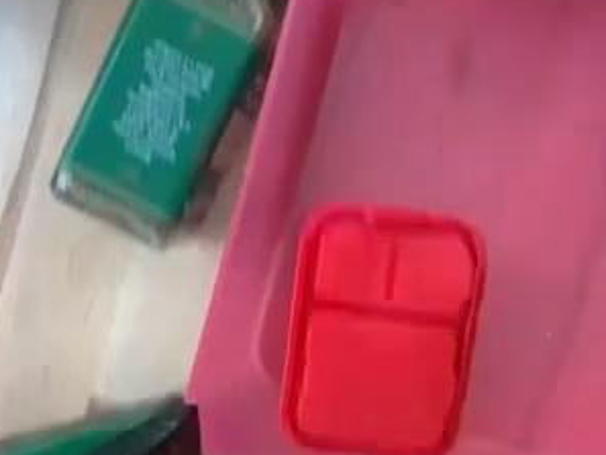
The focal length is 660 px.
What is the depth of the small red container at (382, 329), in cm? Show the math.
True span ~ 6.3 cm
Opposite edges: (368, 453), (398, 210)
Apparent span = sqrt((398 - 368)**2 + (453 - 210)**2) = 245 px
Depth = focal length * true span / apparent span = 660 * 6.3 / 245 = 17.0 cm
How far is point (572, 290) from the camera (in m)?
0.249
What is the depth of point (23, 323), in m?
0.250
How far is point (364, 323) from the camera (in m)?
0.167
